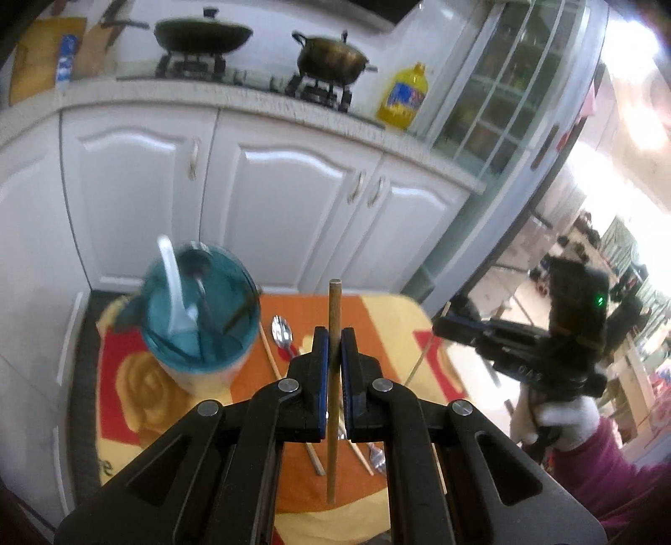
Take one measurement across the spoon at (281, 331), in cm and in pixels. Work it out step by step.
Real size ≈ 5.3 cm
Edge pixels: (277, 315), (286, 350)
Size in the image = √((286 − 277)² + (350 − 315)²) = 36 px
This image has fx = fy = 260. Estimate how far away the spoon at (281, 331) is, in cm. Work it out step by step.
Depth = focal length × real size ÷ size in the image = 260 × 5.3 ÷ 36 = 38.3 cm
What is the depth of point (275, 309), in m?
0.400
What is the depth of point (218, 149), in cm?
51.8
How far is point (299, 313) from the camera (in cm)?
41.4
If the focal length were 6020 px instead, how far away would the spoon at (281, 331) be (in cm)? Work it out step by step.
Depth = focal length × real size ÷ size in the image = 6020 × 5.3 ÷ 36 = 886.3 cm
